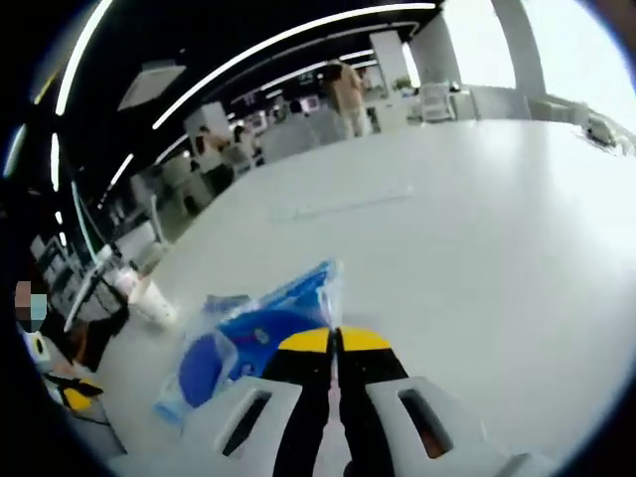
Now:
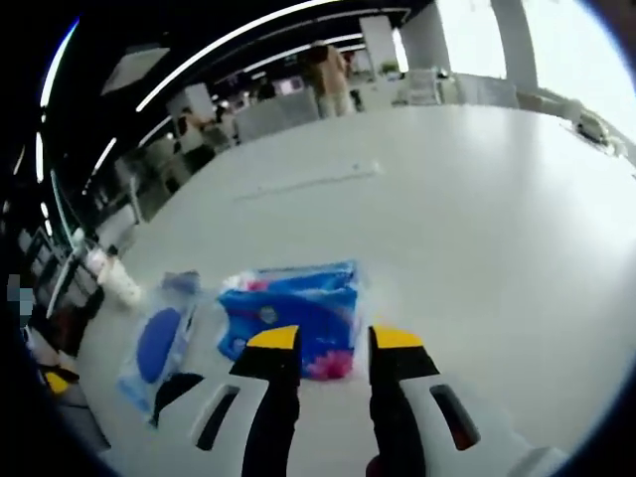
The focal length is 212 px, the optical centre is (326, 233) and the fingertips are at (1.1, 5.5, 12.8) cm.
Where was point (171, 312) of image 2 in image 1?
[220, 336]
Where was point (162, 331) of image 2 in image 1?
[209, 355]
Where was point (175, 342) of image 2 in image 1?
[225, 367]
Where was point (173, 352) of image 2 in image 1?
[223, 378]
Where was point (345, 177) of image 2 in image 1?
[379, 201]
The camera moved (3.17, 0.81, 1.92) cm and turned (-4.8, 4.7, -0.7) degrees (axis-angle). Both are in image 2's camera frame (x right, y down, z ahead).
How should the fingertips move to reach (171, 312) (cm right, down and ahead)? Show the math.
In image 1: (220, 336)
Lens distortion: too large to triangulate
Depth by eye ≈ 20.1 cm
Right of the camera ≈ -19.7 cm
Down from the camera ≈ 10.1 cm
Offset = (right, down, depth) - fingertips = (-19.7, 10.1, 20.1) - (1.1, 5.5, 12.8) = (-20.8, 4.6, 7.3) cm
Is that point where the fingertips would close? no
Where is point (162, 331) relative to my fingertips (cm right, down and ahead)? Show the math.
In image 1: (209, 355)
Lens distortion: too large to triangulate
Depth by eye ≈ 18.0 cm
Right of the camera ≈ -20.2 cm
Down from the camera ≈ 12.1 cm
Offset = (right, down, depth) - fingertips = (-20.2, 12.1, 18.0) - (1.1, 5.5, 12.8) = (-21.3, 6.6, 5.2) cm
Is that point where the fingertips would close? no
